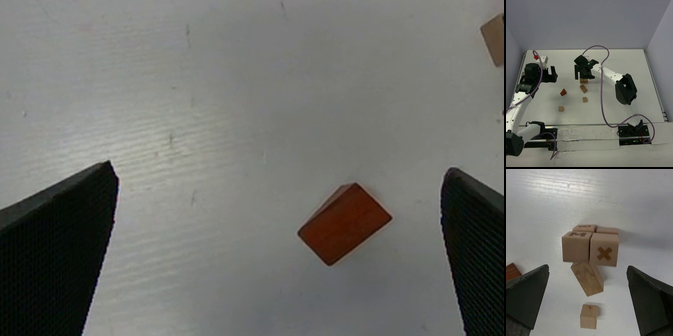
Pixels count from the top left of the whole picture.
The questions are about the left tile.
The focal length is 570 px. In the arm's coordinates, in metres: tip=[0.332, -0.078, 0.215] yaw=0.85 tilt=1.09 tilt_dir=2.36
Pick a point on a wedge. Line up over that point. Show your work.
Wedge: at (346, 224)
Spot straight below the gripper: (253, 203)
Gap right in the image: about 0.054 m
Gap up in the image: about -0.012 m
Image right, in the arm's axes = (cos(yaw), sin(yaw)) = (cos(0.85), sin(0.85)) = (0.660, 0.751)
Image up, in the arm's axes = (-sin(yaw), cos(yaw)) = (-0.751, 0.660)
Move = gap right * image right + gap up * image up = 0.054 * (0.660, 0.751) + (-0.012) * (-0.751, 0.660) = (0.045, 0.033) m
New position = tip + move = (0.332, -0.078) + (0.045, 0.033) = (0.377, -0.045) m
Distance to move = sqrt(0.045^2 + 0.033^2) = 0.056 m
Lined up already (within 0.02 m)? 0.056 >= 0.02, so no
